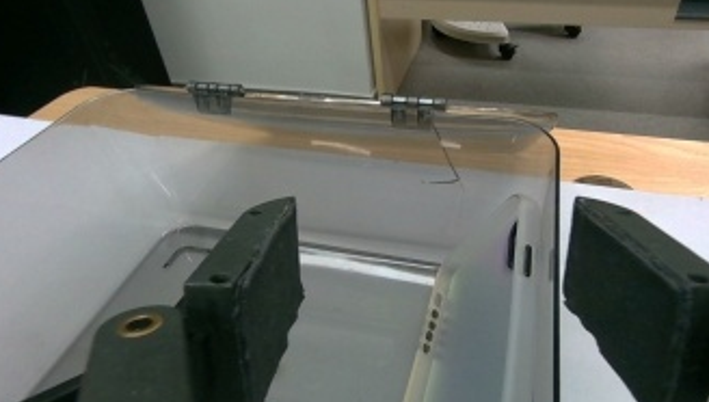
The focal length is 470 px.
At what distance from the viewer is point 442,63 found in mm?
1764

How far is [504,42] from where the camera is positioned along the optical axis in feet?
5.569

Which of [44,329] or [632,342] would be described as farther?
[44,329]

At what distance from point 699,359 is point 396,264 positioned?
0.205 m

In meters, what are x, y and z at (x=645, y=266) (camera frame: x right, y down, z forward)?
(0.047, 0.011, 0.072)

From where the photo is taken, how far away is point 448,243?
261 mm

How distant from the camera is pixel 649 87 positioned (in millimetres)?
1491

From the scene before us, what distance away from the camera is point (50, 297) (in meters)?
0.243

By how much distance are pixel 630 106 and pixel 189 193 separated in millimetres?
1514

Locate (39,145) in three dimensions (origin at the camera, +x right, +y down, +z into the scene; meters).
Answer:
(-0.144, -0.025, 0.227)

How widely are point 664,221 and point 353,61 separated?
1.251m

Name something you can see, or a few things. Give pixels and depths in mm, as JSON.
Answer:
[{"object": "hinged lid", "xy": [314, 119], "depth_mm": 232}]

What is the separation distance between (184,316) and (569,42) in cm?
202.5

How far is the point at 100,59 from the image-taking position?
1324 mm

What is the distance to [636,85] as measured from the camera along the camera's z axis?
1.507 meters

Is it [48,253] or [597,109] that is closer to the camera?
[48,253]

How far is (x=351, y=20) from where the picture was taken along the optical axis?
1341 millimetres
